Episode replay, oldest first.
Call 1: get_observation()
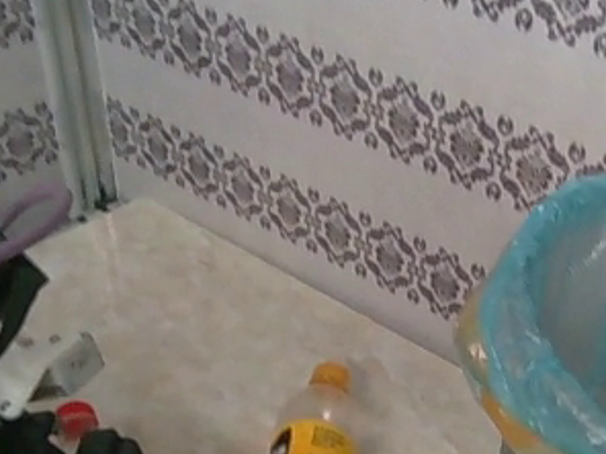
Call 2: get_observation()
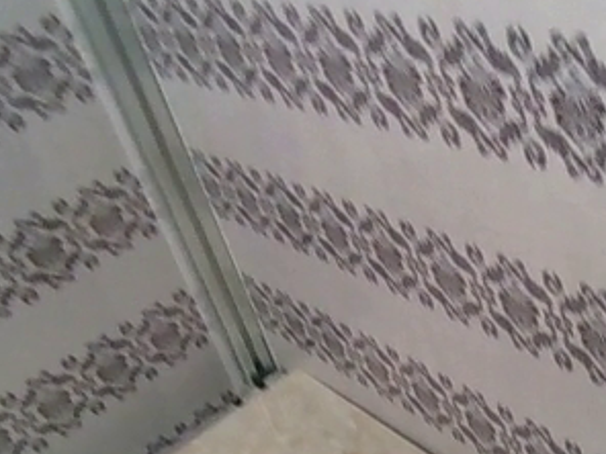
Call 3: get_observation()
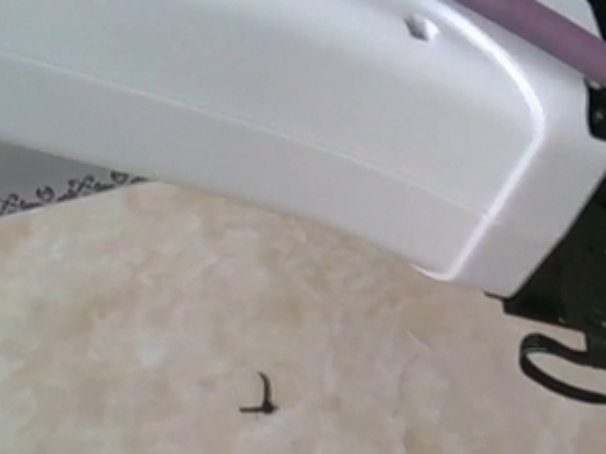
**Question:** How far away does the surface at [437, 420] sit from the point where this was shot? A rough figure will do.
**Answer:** 0.45 metres

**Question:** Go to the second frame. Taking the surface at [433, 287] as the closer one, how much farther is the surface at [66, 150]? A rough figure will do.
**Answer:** 0.19 metres

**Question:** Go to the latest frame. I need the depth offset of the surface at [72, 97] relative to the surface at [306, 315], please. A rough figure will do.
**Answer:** -0.36 metres

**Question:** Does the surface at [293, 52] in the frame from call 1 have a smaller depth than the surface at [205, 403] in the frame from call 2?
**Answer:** yes

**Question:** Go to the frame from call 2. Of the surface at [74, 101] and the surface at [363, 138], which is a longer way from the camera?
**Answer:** the surface at [74, 101]

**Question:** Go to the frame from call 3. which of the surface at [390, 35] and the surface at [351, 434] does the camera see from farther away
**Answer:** the surface at [351, 434]

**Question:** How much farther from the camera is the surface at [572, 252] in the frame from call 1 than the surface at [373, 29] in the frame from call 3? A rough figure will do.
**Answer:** 0.25 metres

